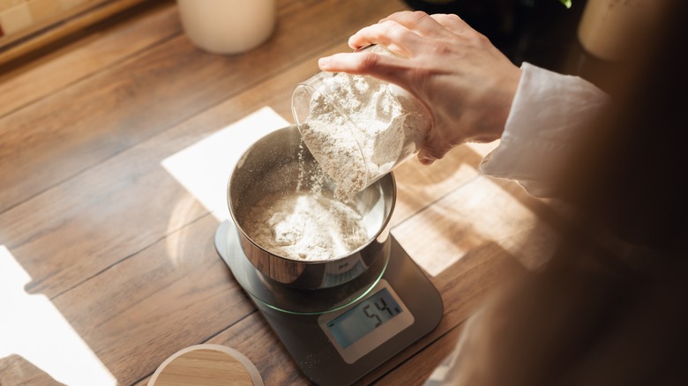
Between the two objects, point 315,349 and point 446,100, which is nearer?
point 446,100

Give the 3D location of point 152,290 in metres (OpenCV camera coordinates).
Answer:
(-0.28, 0.14, 0.91)

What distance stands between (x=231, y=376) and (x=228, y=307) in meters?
0.15

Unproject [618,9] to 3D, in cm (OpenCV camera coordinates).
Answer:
(51, -34, 115)

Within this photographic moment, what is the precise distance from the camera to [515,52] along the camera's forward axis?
1.34m

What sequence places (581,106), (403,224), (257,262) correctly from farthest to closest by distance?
(403,224) > (257,262) > (581,106)

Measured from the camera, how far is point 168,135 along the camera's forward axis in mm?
1084

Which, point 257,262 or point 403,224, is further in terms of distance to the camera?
point 403,224

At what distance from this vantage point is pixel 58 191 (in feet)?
3.31

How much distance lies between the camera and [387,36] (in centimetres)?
72

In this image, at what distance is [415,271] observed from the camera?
93cm

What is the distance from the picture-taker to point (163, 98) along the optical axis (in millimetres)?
1136

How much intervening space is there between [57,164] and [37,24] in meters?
0.33

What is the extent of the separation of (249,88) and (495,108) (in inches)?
23.3

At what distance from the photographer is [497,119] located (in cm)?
69

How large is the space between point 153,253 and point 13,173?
297 mm

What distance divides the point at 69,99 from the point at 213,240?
16.4 inches

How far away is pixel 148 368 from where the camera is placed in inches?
33.2

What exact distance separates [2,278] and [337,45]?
2.36 ft

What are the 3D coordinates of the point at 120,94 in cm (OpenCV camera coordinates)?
(-41, -18, 114)

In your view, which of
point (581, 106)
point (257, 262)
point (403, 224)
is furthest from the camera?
point (403, 224)

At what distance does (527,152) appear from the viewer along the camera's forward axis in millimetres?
640

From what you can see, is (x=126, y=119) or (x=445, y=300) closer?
(x=445, y=300)
